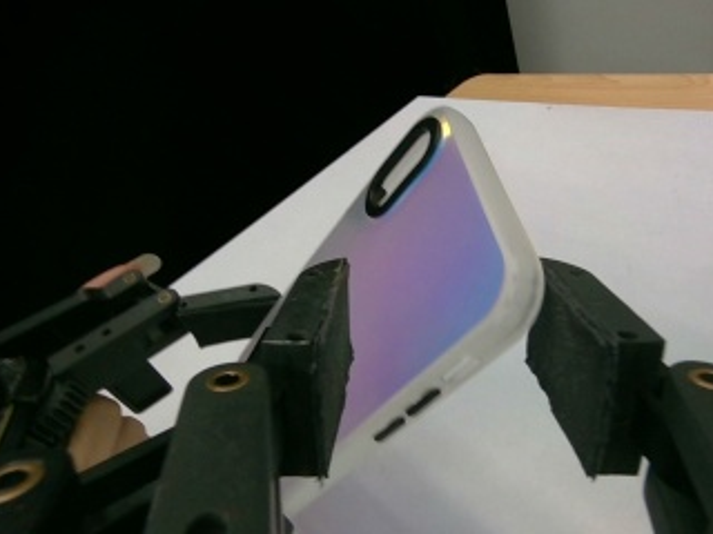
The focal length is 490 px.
Length of the straight line joining the surface at (248, 381) and the surface at (685, 50)?

Approximately 160.5 centimeters

Which one is closer up, the surface at (584, 147) or the surface at (653, 388)?

The surface at (653, 388)

camera to the surface at (685, 50) distance pls

Approximately 123.8 centimeters

The surface at (502, 90) vs the surface at (571, 372), which is nearer the lens?

The surface at (571, 372)

The surface at (571, 372) is how far from the surface at (502, 90)?

Approximately 55.6 centimeters

Could you tell me how far apart the surface at (584, 147) and the surface at (653, 388) really are?

Approximately 35.9 centimeters

